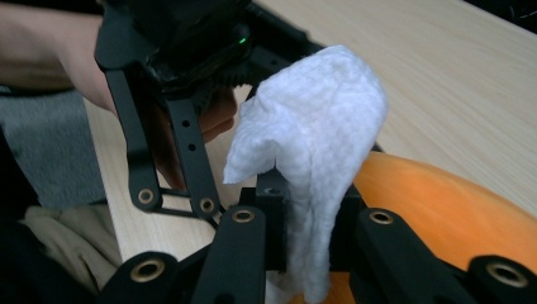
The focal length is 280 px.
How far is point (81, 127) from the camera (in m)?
1.092
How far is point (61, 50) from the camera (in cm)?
14.9
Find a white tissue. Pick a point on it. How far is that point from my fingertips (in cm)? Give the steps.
Where the fingertips would meet: pixel (289, 168), depth: about 11.2 cm
White tissue: pixel (314, 114), depth: about 8.1 cm
Forward = object depth - fingertip depth = 8.1 - 11.2 = -3.1 cm
Right of the fingertips: about 0.5 cm
Down from the fingertips: about -1.8 cm
Distance = sqrt(forward^2 + right^2 + down^2) = sqrt((-3.1)^2 + 0.5^2 + (-1.8)^2) = 3.6 cm
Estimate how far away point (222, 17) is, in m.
0.096
